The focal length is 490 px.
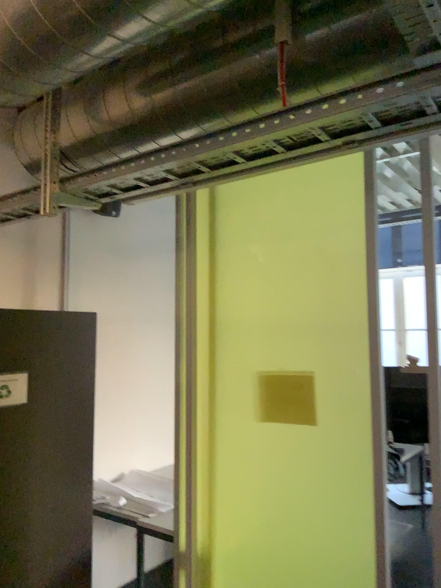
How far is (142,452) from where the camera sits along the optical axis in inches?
143

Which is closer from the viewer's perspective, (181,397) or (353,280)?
(353,280)

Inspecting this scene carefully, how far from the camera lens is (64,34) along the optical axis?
1287 mm

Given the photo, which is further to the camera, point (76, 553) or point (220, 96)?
point (76, 553)

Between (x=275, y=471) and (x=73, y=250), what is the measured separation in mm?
2004

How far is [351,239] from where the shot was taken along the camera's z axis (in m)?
2.02

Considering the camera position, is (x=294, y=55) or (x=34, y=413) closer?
(x=294, y=55)

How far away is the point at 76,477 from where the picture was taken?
98.7 inches

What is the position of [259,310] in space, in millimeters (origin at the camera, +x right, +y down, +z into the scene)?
(185, 104, 2252)

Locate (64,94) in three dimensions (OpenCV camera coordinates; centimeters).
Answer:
(-63, -78, 198)

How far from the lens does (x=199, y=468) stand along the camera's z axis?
2.38m

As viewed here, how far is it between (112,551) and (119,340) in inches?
59.2

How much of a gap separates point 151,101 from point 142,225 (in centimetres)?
194

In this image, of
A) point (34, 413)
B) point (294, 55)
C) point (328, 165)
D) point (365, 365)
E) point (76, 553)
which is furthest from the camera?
point (76, 553)

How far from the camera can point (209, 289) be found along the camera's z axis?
2.43m

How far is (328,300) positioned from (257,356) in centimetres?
43

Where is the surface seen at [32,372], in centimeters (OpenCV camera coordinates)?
(-90, 40, 233)

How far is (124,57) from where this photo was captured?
1.90m

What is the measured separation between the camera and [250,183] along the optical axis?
2.32 meters

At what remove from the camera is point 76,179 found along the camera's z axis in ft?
6.52

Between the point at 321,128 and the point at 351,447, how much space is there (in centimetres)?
124

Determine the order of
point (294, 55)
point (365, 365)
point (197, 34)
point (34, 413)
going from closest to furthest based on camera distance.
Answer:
1. point (294, 55)
2. point (197, 34)
3. point (365, 365)
4. point (34, 413)

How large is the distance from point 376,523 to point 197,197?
166cm
